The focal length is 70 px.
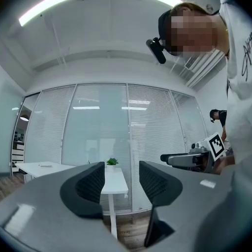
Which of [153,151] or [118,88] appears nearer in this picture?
[153,151]

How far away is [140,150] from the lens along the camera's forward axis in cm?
108.6

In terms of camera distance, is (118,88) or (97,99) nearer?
(97,99)

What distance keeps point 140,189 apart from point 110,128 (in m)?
1.054

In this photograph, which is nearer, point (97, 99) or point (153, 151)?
point (153, 151)

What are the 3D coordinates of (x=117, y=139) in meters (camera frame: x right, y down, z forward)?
(-0.129, 0.197, 1.100)

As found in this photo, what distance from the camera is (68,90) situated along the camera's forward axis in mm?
1245

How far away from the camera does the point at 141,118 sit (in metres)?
1.254

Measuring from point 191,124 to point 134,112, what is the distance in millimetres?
1397

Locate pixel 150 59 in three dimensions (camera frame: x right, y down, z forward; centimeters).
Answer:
(80.7, -213.8, 184.2)

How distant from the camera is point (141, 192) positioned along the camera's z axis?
885mm

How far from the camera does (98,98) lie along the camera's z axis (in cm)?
126.8

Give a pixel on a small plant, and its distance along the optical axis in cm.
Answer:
[112,161], 77.1 cm

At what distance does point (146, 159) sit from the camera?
1.054m

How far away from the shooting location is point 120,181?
528 mm

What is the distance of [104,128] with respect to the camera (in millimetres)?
1120

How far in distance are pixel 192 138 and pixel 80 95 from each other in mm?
2466

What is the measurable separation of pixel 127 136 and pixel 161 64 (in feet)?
8.784
